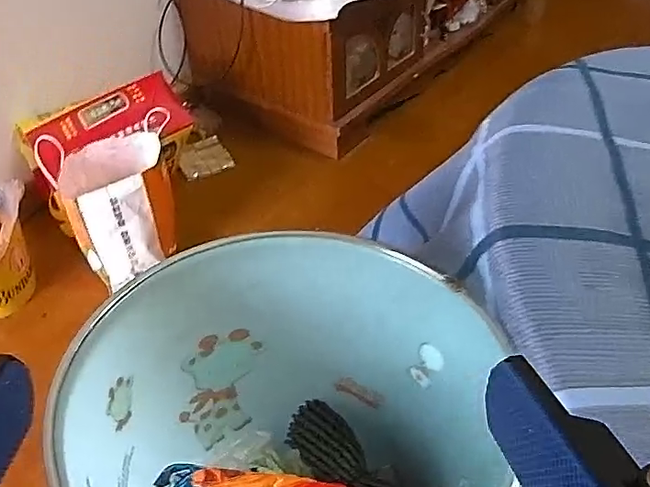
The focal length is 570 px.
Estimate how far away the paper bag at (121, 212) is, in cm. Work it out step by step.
Real span ≈ 18.7 cm
Edge pixels: (71, 223), (169, 202)
Span in the image = √((169 − 71)² + (223 − 202)²) = 100 px
Distance = focal length × real span / span in the image = 570 × 18.7 / 100 = 106.6 cm
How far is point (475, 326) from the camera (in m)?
0.27
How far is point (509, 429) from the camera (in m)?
0.10
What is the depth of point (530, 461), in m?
0.08
